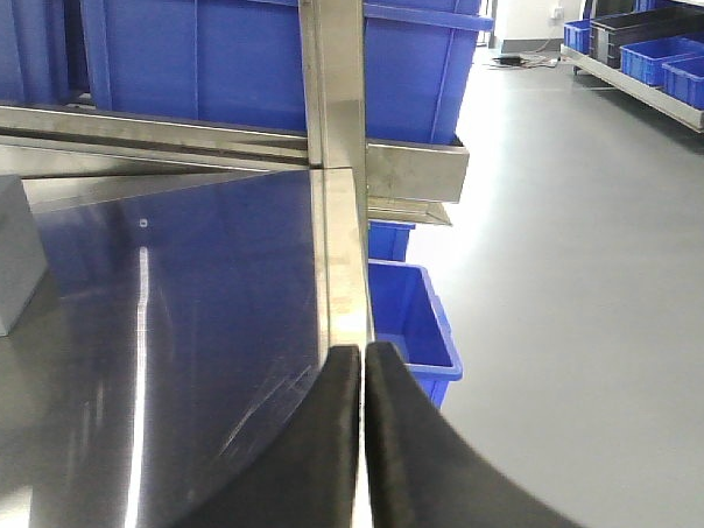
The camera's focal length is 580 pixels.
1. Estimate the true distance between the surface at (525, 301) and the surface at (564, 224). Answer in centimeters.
60
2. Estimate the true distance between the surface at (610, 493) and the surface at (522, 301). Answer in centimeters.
70
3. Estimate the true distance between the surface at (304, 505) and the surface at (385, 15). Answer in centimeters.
66
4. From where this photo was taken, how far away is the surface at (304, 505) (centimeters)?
7
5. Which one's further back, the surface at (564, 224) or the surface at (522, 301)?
surface at (564, 224)
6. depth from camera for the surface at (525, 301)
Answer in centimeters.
179
